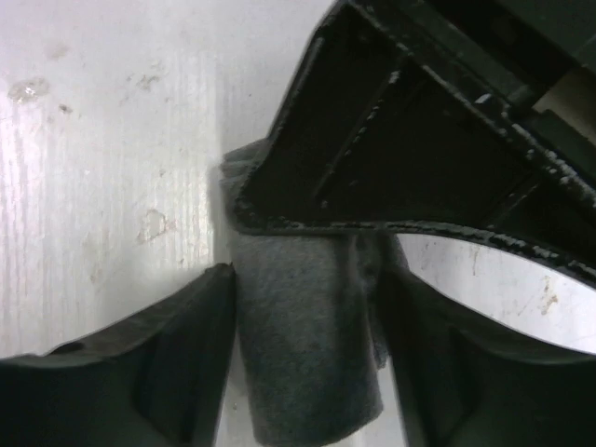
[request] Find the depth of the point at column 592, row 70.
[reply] 6.6 centimeters
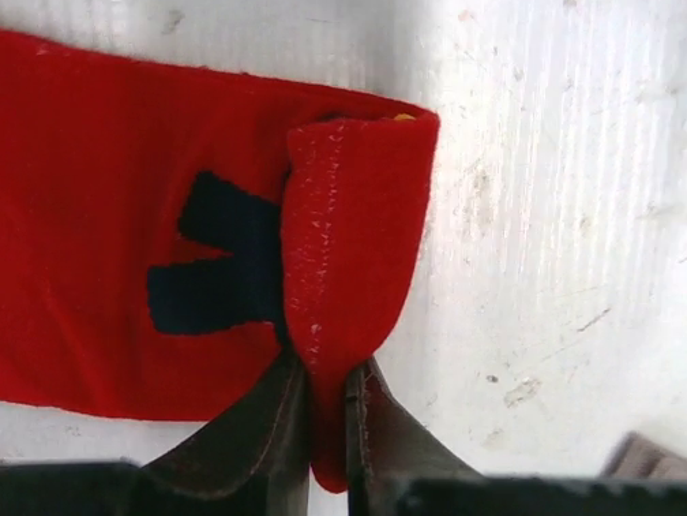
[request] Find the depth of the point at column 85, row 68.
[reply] 12.0 centimeters
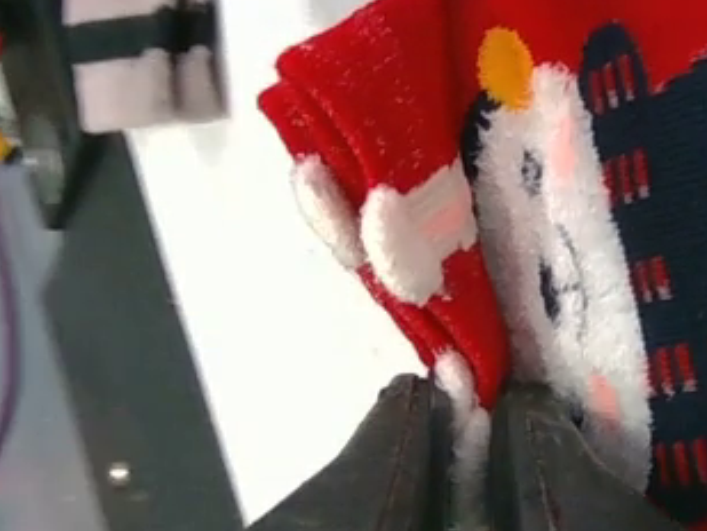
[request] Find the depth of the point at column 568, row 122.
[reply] 12.4 centimeters
